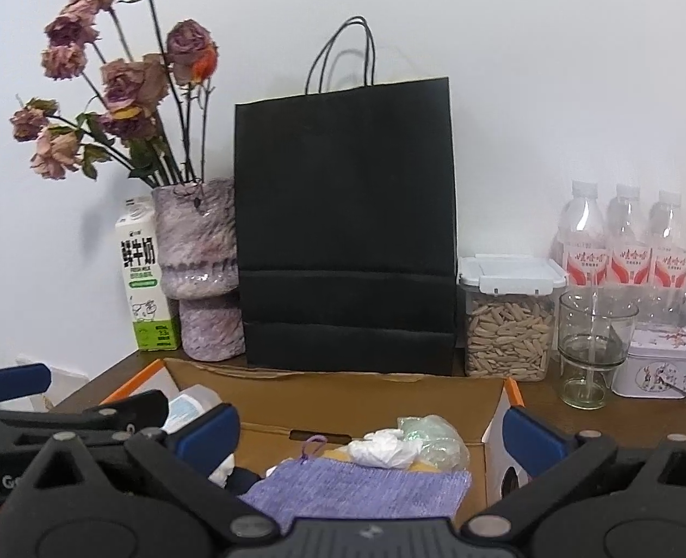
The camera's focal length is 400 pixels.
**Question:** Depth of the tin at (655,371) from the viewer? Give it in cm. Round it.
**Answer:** Depth: 33 centimeters.

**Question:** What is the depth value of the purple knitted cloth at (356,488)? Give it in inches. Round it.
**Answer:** I'd estimate 8 inches.

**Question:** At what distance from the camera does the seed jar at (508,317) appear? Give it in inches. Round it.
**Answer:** Somewhere near 16 inches.

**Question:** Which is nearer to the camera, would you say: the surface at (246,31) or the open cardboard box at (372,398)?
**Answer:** The open cardboard box at (372,398), it seems.

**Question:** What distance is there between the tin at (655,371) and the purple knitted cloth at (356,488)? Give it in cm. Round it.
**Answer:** Approximately 36 centimeters.

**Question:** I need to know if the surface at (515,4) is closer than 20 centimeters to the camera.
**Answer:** No.

